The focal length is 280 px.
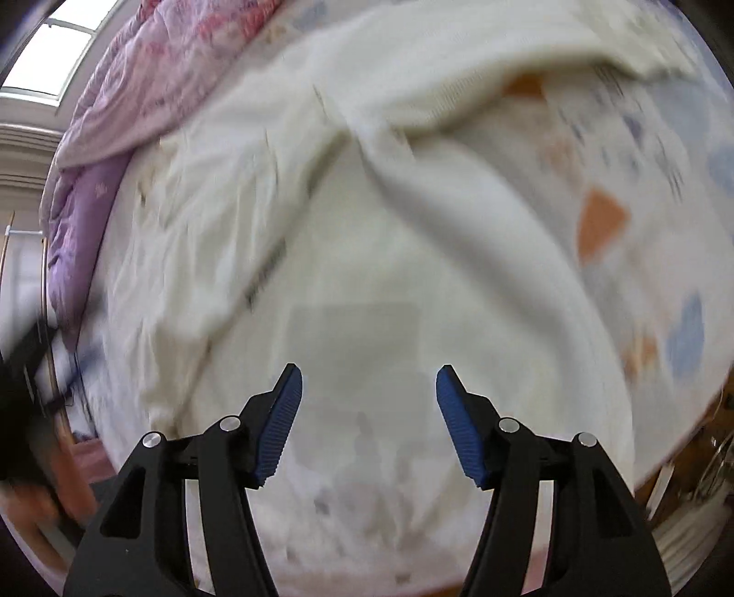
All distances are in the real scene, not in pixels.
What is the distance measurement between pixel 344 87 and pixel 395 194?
12.9 centimetres

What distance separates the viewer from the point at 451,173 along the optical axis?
18.2 centimetres

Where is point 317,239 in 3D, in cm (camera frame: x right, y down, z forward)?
(-3.8, -4.6, 21.6)

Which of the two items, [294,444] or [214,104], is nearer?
[294,444]

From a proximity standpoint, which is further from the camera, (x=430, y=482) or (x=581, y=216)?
(x=430, y=482)

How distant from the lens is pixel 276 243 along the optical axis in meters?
0.231

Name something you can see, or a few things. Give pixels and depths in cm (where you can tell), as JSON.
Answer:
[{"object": "bed sheet", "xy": [642, 197]}, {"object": "garment", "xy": [321, 192], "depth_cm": 21.7}, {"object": "bright window", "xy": [50, 68]}, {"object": "quilt", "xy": [151, 77]}]

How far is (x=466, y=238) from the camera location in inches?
7.11

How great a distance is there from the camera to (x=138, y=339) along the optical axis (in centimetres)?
35.0

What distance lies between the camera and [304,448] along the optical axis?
23.1 centimetres

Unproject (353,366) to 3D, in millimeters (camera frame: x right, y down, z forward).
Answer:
(-10, 52, 211)

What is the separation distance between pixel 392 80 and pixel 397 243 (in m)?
0.152

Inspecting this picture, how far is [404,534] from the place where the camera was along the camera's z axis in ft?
0.614

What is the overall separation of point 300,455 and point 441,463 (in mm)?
131

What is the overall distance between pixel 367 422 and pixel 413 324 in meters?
0.087

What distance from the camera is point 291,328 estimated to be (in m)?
0.228

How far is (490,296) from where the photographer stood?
176 mm

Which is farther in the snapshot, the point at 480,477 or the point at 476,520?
the point at 476,520
